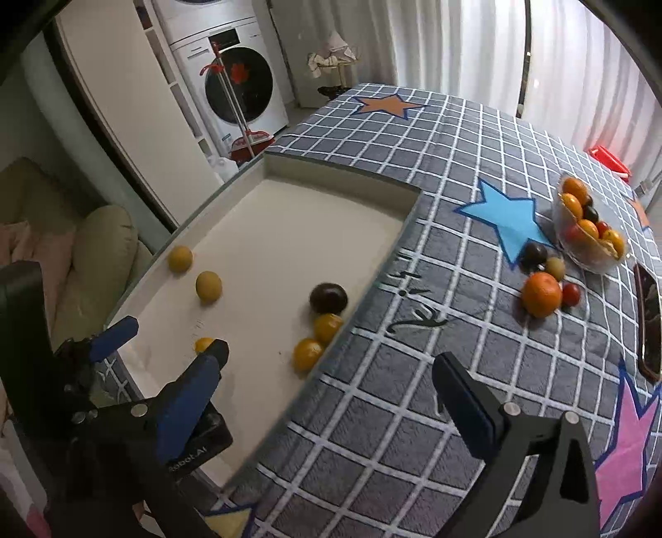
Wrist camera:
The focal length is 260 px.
Now find how far the surface at <267, 482> is from the surface at <253, 180>. Give it in cm. Answer in JSON.
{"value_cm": 32.2}
For the surface at <253, 180> and the surface at <267, 482>, how much farther from the camera is the first in cm? Answer in JSON.
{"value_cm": 15.9}
Report the point-to-point distance between the surface at <298, 457> and the surface at <169, 124>. Give it in cm. Answer in JSON.
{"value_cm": 99.5}
